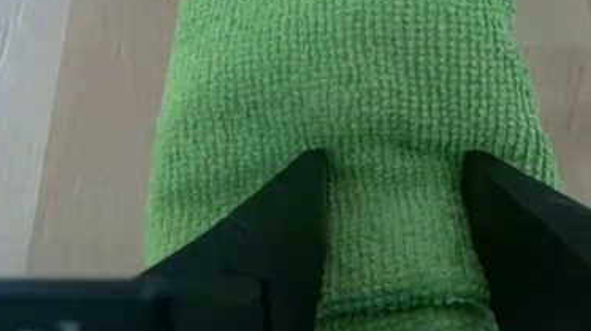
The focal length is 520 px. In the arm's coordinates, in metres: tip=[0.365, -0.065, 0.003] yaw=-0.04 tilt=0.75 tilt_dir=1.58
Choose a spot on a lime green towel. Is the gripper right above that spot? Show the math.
Lime green towel: pixel (347, 57)
Spot straight below the gripper: (389, 186)
Error right in the picture ~ -0.008 m
Error up in the picture ~ 0.025 m
Picture right, in the arm's axes = (cos(yaw), sin(yaw)) = (cos(-0.04), sin(-0.04)) = (0.999, -0.040)
Picture up, in the arm's axes = (-sin(yaw), cos(yaw)) = (0.040, 0.999)
Move = error right * picture right + error up * picture up = -0.008 * (0.999, -0.040) + 0.025 * (0.040, 0.999) = (-0.007, 0.025) m
Target = tip + move = (0.365, -0.065) + (-0.007, 0.025) = (0.358, -0.040) m
Distance to move = sqrt((-0.007)**2 + 0.025**2) = 0.026 m
Lined up (within 0.02 m)? 0.026 >= 0.02, so no
